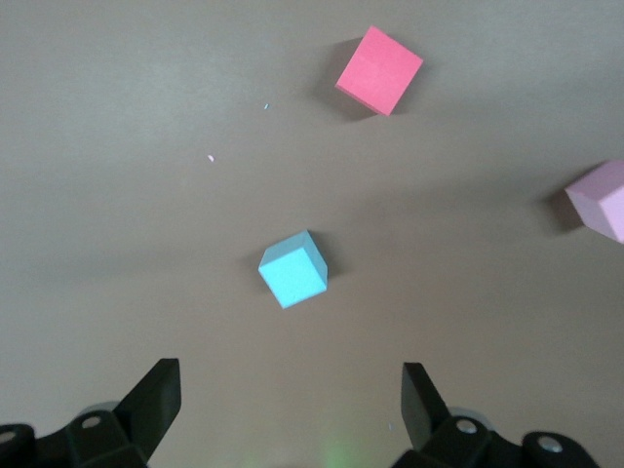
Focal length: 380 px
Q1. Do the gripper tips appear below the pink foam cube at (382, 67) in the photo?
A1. yes

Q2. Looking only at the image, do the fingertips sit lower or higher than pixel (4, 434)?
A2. higher

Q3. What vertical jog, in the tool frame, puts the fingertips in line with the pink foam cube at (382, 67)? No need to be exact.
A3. up by 8 in

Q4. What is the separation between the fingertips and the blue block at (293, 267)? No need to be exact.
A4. 11 in

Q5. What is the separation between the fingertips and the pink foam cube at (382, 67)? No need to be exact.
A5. 12 in

